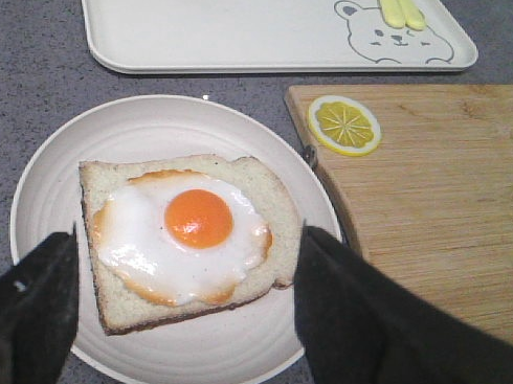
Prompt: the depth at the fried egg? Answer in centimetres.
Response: The fried egg has a depth from the camera of 30.0 centimeters.

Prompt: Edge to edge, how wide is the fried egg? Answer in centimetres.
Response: The estimated width of the fried egg is 8.8 centimeters.

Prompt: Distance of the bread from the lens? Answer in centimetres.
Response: The bread is at a depth of 27.5 centimeters.

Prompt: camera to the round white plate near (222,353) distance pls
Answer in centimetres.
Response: Seen from the camera, the round white plate near (222,353) lies at a depth of 28.4 centimeters.

